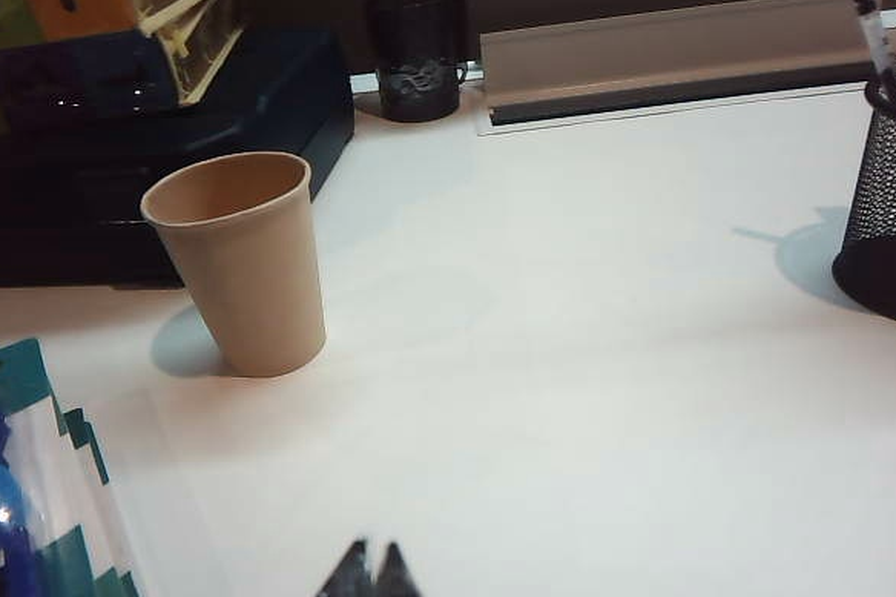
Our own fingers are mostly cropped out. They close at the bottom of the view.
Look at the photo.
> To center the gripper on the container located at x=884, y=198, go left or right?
Right.
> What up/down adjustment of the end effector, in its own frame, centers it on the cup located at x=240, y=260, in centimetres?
5.6 cm down.
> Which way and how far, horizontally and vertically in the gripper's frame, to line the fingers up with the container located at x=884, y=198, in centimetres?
21.0 cm right / 3.9 cm down.
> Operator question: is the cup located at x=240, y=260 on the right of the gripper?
No.
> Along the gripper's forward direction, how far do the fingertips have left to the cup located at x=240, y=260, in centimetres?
20.7 cm.
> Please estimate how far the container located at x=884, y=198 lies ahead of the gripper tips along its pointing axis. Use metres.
0.238 m.
